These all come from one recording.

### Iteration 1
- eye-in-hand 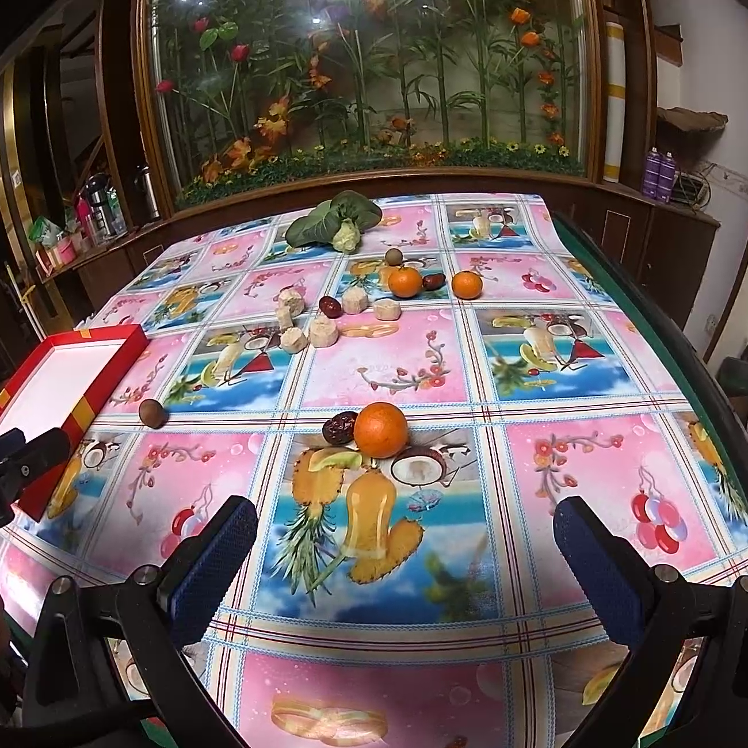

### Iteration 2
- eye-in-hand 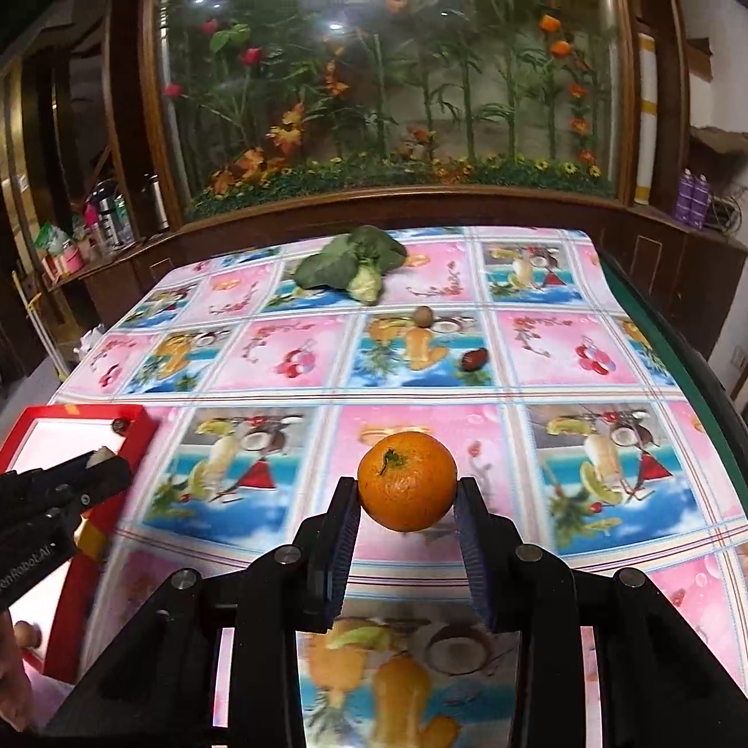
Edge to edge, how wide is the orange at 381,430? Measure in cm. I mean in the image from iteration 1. Approx. 3.3 cm.
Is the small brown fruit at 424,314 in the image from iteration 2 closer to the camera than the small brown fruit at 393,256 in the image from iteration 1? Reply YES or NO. YES.
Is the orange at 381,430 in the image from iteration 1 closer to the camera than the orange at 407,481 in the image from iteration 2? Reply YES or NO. NO.
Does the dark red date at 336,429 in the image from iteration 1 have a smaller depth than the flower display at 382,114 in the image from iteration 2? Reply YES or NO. YES.
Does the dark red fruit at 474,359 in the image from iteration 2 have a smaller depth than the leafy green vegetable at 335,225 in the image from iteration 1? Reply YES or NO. YES.
